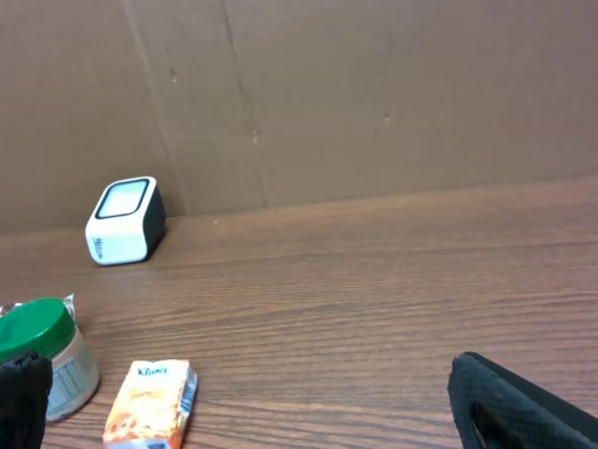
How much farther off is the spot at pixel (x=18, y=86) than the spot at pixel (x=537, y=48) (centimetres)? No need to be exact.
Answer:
The spot at pixel (x=18, y=86) sits 11 centimetres further back.
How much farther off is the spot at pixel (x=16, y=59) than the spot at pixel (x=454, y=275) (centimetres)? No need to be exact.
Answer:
The spot at pixel (x=16, y=59) sits 18 centimetres further back.
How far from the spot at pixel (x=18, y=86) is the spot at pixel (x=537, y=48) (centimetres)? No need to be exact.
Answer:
76 centimetres
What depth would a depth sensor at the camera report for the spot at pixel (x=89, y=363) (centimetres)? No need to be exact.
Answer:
That's 34 centimetres.
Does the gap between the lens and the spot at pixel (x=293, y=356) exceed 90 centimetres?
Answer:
nope
